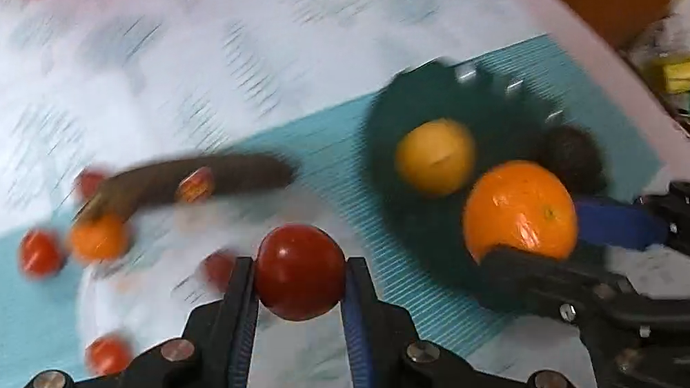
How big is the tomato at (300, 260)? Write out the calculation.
True size ~ 2.8 cm
Edges: (300, 224), (300, 320)
Size in pixels = 320 - 224 = 96 px
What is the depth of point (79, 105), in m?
0.349
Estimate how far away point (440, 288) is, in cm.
28.4
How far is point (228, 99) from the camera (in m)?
0.364
